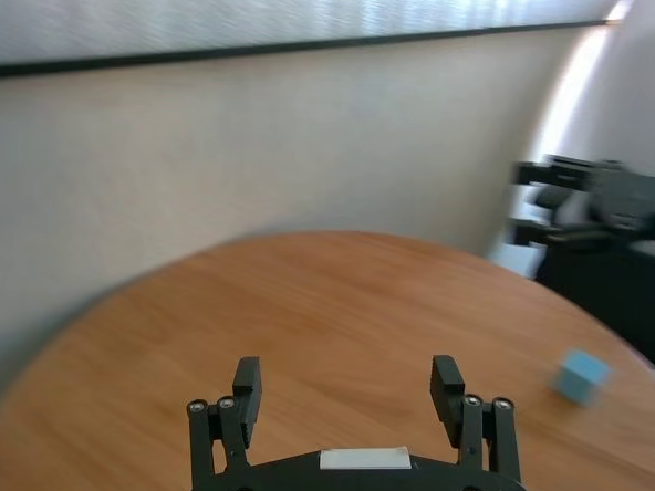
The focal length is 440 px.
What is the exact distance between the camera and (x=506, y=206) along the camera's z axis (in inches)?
51.08

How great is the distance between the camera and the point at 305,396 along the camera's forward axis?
0.379 meters

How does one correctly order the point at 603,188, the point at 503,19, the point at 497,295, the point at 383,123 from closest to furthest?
the point at 603,188 < the point at 497,295 < the point at 383,123 < the point at 503,19

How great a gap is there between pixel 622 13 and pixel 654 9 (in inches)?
2.69

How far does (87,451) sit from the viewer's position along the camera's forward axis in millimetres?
325

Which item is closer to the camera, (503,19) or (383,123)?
(383,123)

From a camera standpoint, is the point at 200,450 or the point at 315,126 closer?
the point at 200,450

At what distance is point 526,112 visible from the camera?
3.698 feet

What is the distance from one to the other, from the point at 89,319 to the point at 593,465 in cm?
48.3

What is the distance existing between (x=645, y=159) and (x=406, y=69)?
0.885m

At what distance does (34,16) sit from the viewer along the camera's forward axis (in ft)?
1.131

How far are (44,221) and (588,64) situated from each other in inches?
55.86

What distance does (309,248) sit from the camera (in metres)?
0.590

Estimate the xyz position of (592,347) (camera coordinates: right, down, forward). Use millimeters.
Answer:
(270, 104, 442)

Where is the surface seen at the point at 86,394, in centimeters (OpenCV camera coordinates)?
(-21.1, 13.0, 37.1)

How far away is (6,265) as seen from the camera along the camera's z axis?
1.366 ft

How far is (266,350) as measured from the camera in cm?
42.5

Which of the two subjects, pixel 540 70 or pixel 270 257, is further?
pixel 540 70

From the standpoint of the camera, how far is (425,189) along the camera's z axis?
3.041 ft

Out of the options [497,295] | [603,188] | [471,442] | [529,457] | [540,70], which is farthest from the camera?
[540,70]

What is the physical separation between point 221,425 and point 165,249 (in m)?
0.442

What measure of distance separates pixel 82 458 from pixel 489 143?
101.5 centimetres

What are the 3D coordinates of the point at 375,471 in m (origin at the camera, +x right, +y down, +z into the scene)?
(0.011, 0.054, 0.102)
